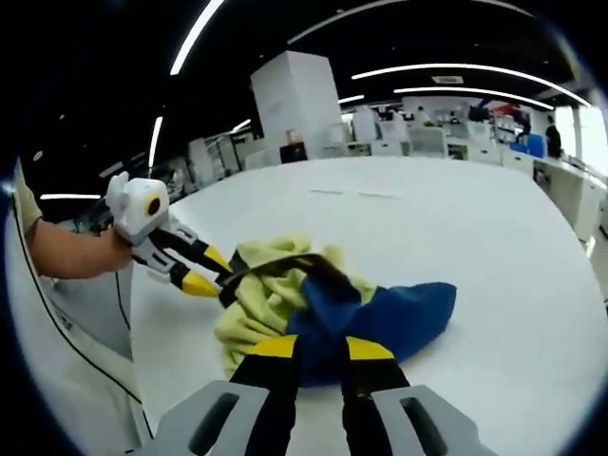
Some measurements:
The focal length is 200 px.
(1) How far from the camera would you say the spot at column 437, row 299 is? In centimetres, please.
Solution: Somewhere near 13.0 centimetres.
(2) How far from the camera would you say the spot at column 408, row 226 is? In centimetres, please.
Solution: I'd estimate 30.2 centimetres.
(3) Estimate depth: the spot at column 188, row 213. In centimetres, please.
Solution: Close to 81.2 centimetres.
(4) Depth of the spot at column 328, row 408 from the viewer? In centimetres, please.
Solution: Around 10.9 centimetres.
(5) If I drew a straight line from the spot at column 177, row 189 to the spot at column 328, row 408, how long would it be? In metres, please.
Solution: Approximately 6.098 metres.
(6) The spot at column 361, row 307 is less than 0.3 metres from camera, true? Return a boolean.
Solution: true
